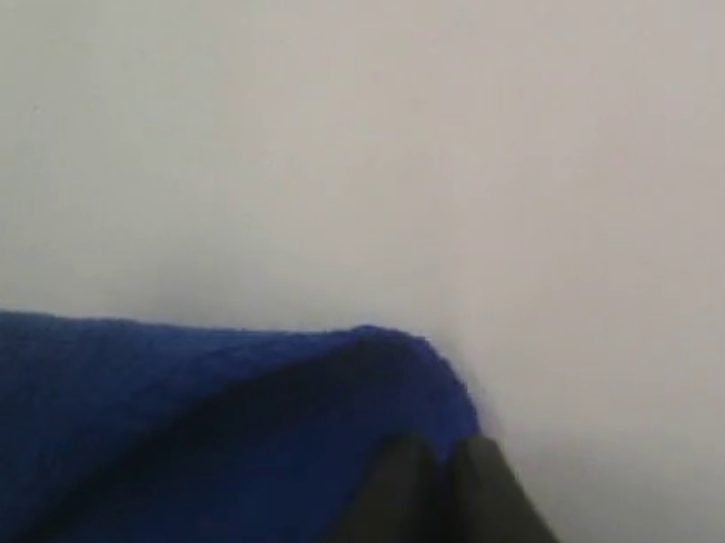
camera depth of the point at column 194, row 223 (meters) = 0.166
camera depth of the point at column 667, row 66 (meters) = 0.133
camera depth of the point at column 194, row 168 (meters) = 0.170
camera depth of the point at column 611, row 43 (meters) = 0.138
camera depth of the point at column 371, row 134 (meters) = 0.154
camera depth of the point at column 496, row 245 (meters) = 0.136
